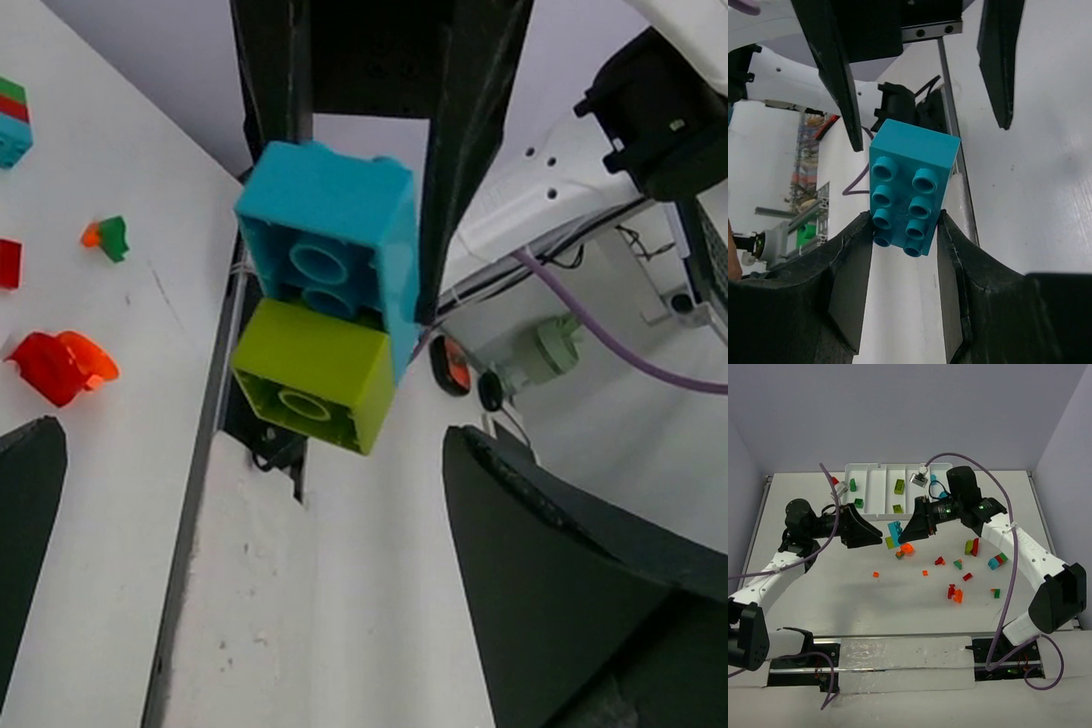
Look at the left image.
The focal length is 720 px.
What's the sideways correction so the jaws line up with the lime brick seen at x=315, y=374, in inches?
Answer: Right: 0.5 inches.
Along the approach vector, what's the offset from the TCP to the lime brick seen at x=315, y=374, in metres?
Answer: 0.010 metres.
